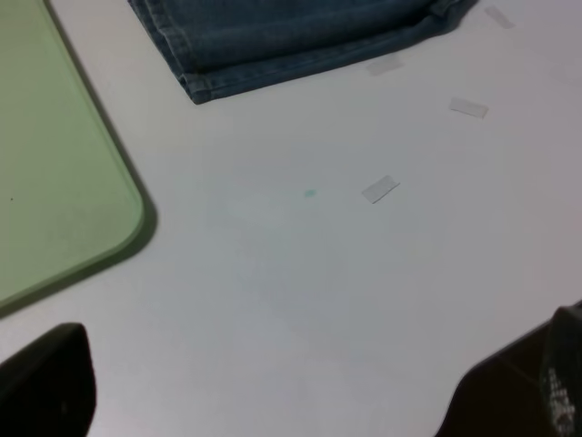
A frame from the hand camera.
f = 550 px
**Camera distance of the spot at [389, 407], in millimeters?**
approximately 307 mm

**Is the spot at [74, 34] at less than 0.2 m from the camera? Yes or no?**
no

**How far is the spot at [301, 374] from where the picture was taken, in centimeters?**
approximately 31.5 cm

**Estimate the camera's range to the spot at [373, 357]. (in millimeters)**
approximately 321 mm

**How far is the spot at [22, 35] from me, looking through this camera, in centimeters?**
approximately 44.8 cm

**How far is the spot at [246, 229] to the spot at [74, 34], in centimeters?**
approximately 24.2 cm

